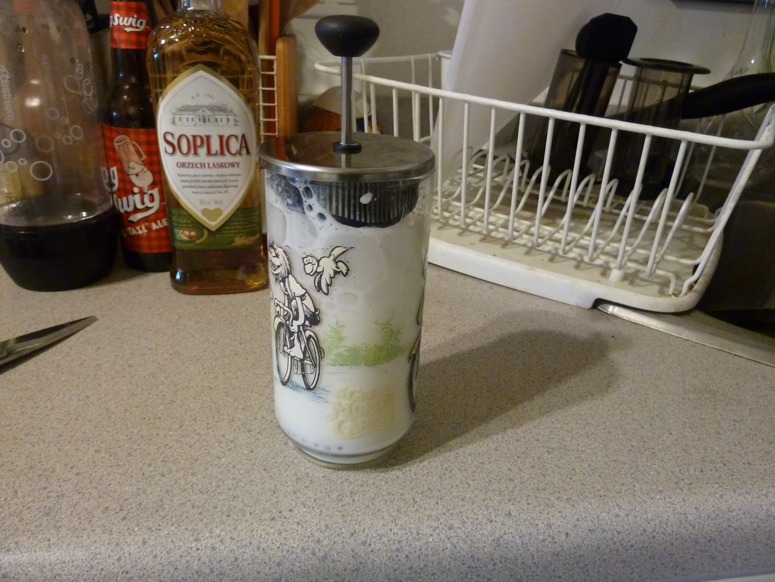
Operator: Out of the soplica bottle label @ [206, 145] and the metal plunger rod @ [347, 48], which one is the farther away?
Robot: The soplica bottle label.
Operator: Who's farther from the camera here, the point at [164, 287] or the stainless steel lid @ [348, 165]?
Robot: The point at [164, 287].
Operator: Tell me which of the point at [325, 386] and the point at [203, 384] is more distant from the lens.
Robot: The point at [203, 384].
